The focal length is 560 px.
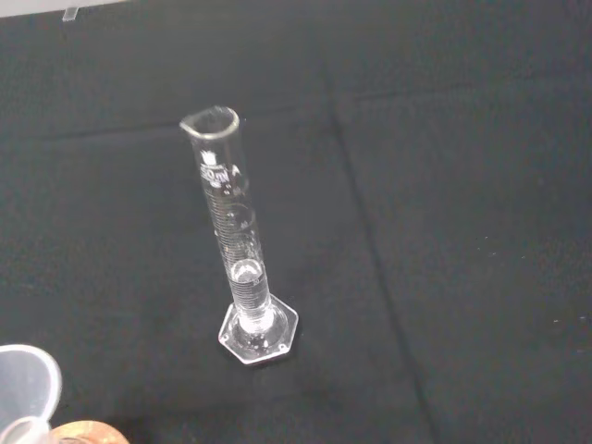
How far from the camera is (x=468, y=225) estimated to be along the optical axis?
0.494 metres

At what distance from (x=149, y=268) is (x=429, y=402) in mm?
254

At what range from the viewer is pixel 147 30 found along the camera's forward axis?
0.791 meters

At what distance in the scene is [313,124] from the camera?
613mm

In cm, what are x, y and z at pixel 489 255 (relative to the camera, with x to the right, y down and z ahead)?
(15.8, 2.7, 46.8)

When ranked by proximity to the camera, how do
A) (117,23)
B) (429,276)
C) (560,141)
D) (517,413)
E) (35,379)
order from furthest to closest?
1. (117,23)
2. (560,141)
3. (429,276)
4. (517,413)
5. (35,379)

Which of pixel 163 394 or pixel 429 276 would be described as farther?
pixel 429 276

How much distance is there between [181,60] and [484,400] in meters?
0.549

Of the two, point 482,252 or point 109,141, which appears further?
point 109,141

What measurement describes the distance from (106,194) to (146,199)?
42mm

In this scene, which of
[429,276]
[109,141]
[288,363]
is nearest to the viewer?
[288,363]

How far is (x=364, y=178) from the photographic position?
547mm

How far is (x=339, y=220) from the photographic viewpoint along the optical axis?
51.0cm

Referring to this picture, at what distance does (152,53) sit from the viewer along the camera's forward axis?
74.7 cm

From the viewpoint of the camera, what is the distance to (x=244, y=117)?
2.070ft

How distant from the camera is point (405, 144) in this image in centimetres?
57.8

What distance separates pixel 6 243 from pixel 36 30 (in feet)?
1.417

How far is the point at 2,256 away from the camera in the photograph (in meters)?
0.512

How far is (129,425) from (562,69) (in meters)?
0.580

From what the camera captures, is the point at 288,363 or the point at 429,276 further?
the point at 429,276

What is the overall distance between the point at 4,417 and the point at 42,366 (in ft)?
0.124

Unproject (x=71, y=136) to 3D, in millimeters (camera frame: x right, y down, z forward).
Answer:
(-251, -96, 631)

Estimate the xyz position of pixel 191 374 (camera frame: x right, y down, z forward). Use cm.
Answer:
(-7.7, 11.0, 41.3)
